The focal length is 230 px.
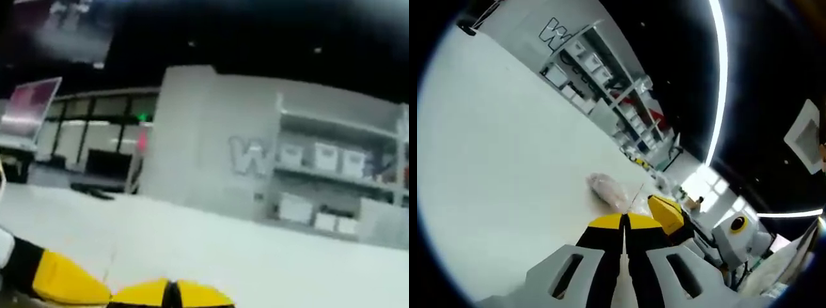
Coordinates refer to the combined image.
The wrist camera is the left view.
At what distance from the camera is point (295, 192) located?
2.684 m

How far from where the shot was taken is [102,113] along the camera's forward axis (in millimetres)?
4267

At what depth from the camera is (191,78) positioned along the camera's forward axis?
3.273 metres

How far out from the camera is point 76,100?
4.536 metres

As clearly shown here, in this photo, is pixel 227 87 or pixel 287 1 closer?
pixel 287 1

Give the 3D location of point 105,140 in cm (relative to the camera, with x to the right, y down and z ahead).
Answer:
(-190.0, -28.8, 413.3)

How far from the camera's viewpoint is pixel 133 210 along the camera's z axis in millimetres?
711

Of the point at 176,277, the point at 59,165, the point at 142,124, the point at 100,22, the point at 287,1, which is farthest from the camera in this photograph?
the point at 142,124

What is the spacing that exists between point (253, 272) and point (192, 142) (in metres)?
2.741

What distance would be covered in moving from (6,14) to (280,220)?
2.765 metres

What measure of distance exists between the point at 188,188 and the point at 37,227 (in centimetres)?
266.5

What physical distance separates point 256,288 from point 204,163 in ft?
9.097

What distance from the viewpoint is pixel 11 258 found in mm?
80

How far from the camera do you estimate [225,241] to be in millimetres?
541

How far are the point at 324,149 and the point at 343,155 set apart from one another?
9.67 inches

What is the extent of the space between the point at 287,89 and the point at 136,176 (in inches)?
96.89

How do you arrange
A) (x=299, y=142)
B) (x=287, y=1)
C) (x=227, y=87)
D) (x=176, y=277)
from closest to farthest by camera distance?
1. (x=176, y=277)
2. (x=287, y=1)
3. (x=299, y=142)
4. (x=227, y=87)

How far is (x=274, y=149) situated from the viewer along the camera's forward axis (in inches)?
87.67

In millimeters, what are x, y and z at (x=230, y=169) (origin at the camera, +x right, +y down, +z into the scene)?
(336, 198, 2942)

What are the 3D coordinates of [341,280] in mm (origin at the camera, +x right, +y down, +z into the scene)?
(273, 224, 324)

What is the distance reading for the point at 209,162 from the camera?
3027 mm

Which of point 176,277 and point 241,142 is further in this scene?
point 241,142

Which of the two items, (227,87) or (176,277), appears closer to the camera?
(176,277)
